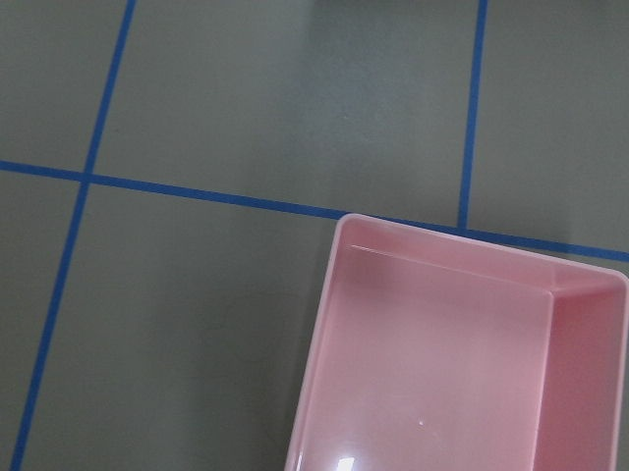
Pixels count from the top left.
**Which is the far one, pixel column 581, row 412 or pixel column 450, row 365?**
Pixel column 450, row 365

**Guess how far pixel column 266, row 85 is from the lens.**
508 millimetres

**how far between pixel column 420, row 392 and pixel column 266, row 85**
364 millimetres

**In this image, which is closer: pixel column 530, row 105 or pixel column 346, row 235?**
Pixel column 346, row 235

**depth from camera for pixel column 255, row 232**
479 millimetres

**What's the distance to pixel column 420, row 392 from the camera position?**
450 millimetres

